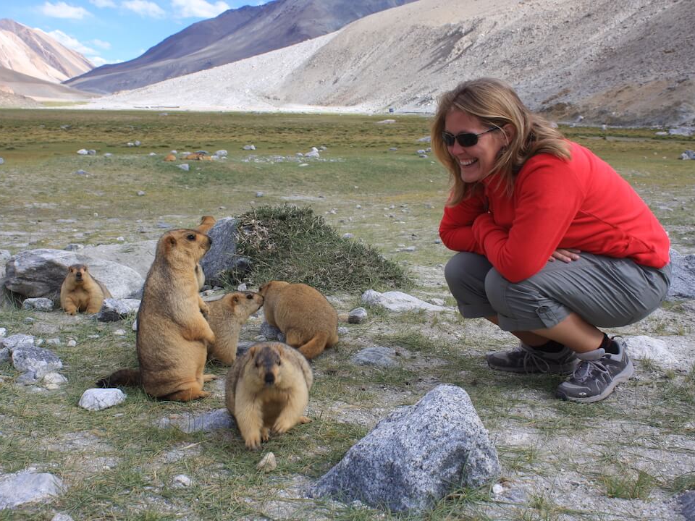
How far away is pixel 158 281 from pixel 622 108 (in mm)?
55763

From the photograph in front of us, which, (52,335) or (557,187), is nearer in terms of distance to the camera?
(557,187)

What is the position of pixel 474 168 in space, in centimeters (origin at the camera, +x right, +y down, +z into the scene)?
(84, -61, 436)

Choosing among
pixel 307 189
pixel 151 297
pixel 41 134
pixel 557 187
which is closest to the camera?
pixel 557 187

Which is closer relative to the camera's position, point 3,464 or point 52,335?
point 3,464

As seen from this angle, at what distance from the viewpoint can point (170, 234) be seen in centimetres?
506

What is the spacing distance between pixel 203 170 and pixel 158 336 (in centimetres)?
1398

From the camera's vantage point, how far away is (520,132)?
162 inches

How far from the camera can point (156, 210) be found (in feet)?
46.3

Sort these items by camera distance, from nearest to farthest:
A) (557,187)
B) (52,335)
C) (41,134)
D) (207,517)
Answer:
1. (207,517)
2. (557,187)
3. (52,335)
4. (41,134)

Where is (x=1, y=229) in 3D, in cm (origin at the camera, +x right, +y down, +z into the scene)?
(-608, -54, 1140)

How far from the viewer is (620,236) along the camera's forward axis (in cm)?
424

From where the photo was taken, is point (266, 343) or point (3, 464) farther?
point (266, 343)

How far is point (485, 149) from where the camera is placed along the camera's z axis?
420cm

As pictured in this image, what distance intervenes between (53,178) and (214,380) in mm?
13435

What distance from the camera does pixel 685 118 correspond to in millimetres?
47814

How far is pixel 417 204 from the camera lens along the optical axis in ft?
50.8

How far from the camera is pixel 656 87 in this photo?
5452 centimetres

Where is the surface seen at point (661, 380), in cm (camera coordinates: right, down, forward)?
(224, 85, 471)

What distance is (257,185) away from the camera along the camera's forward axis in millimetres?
17193

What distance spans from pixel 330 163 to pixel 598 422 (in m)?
16.7

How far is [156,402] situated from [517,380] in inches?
102

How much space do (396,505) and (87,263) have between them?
6315 mm
